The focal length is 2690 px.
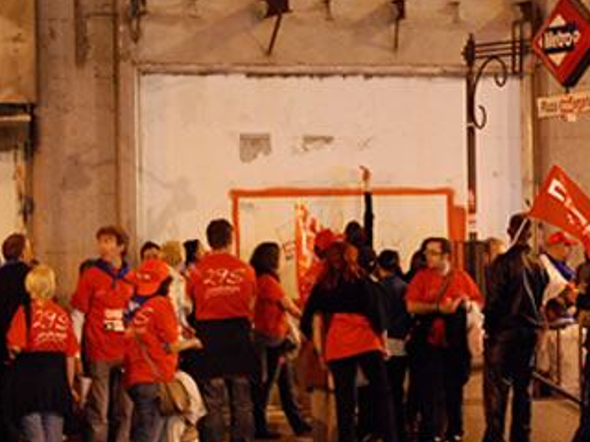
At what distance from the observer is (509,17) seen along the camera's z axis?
94.7 feet

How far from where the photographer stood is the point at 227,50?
91.0 feet

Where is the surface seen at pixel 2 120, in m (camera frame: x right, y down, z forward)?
(-2.92, -1.00, 26.84)

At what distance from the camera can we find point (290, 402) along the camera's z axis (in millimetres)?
24057

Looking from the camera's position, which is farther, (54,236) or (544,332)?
(54,236)

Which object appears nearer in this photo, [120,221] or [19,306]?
[19,306]

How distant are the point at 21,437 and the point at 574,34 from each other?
7.36 meters

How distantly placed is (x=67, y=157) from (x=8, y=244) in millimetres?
7610

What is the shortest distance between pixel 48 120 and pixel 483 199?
495 centimetres

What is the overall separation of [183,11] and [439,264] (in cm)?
701

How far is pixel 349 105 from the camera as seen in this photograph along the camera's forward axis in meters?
28.3

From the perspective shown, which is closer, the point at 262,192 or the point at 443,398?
the point at 443,398

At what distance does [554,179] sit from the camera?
23.6 metres

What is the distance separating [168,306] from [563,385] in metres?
5.55

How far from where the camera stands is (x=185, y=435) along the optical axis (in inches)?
803

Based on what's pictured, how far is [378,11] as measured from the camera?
28406 mm

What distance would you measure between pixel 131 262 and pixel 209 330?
6948mm

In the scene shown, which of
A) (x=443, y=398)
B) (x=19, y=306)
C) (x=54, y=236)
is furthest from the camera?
(x=54, y=236)

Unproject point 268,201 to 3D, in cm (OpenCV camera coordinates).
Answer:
(-28, -20, 2777)

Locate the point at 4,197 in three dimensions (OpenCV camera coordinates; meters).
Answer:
(-2.90, -0.23, 26.83)

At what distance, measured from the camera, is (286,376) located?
79.1ft

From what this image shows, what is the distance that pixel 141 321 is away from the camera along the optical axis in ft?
59.9

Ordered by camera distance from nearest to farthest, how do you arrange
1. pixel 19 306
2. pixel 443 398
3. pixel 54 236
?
pixel 19 306, pixel 443 398, pixel 54 236
